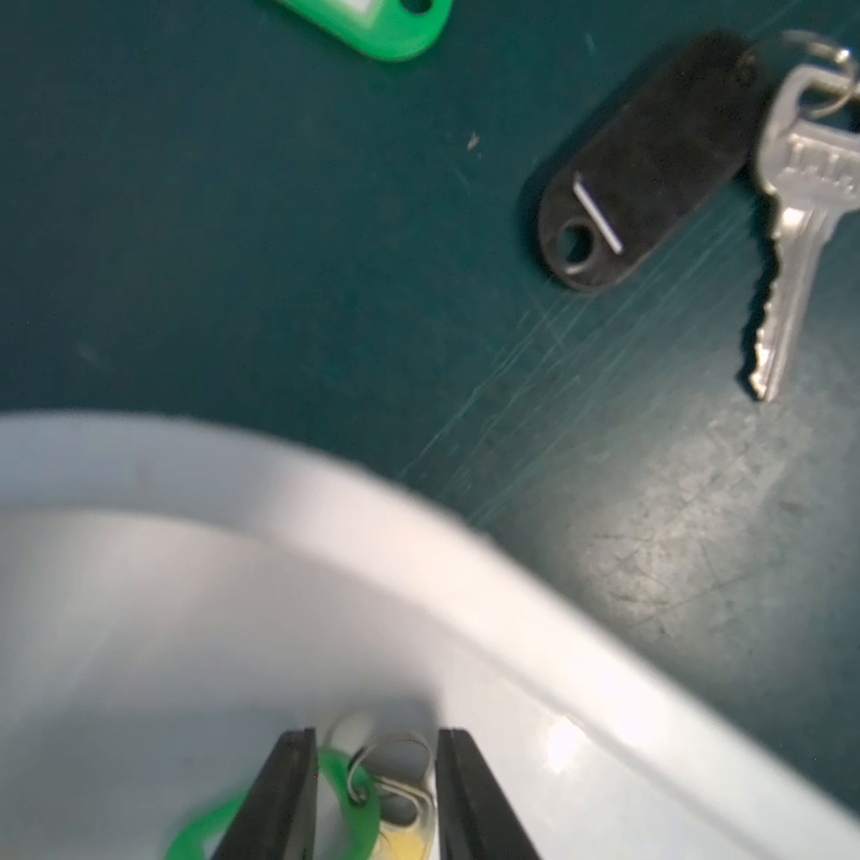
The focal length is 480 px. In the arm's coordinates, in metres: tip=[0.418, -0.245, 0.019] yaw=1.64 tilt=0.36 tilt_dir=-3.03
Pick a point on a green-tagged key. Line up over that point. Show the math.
Green-tagged key: pixel (388, 28)
Going straight down, the gripper lands at: (379, 730)
Error right in the picture ≈ 0.003 m
Error up in the picture ≈ 0.118 m
Picture right, in the arm's axes = (cos(yaw), sin(yaw)) = (cos(1.64), sin(1.64)) = (-0.069, 0.998)
Picture up, in the arm's axes = (-sin(yaw), cos(yaw)) = (-0.998, -0.069)
Move = error right * picture right + error up * picture up = 0.003 * (-0.069, 0.998) + 0.118 * (-0.998, -0.069) = (-0.118, -0.005) m
Goal = tip + move = (0.418, -0.245) + (-0.118, -0.005) = (0.300, -0.250) m
Length of the move = sqrt((-0.118)^2 + (-0.005)^2) = 0.118 m
Lined up before the move (within 0.02 m)? 0.118 >= 0.02, so no
